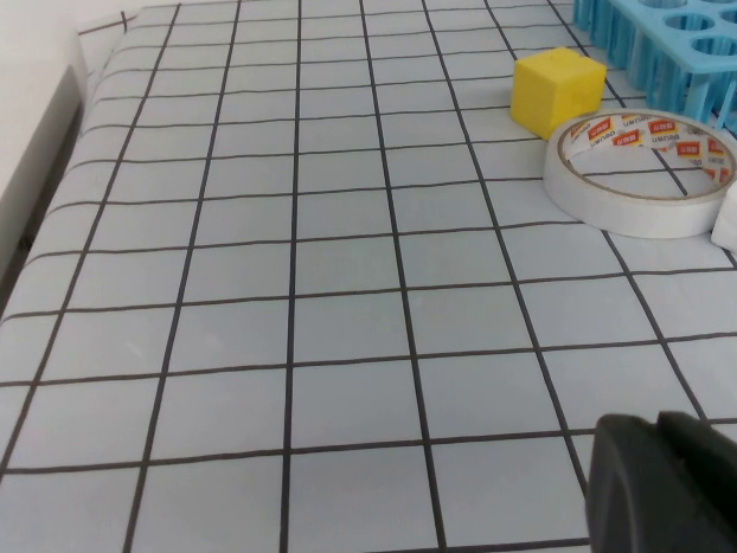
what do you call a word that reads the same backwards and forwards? it's called a palindrome.
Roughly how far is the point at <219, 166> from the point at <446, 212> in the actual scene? roughly 5.3 in
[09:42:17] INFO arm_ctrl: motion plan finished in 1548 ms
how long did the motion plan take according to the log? 1548 ms
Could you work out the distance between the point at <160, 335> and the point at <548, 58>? roughly 10.5 in
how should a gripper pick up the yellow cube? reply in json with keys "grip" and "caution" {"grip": "close on two opposite flat sides and lift straight up", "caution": "avoid bumping the things right next to it"}
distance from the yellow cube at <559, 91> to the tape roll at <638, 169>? roughly 2.4 in
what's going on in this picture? a few small items, including a yellow cube, a roll of tape and a blue rack with holes, sit at the far right of a white surface with a black grid, with a dark gripper part in the near corner.
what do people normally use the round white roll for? sticking or sealing things
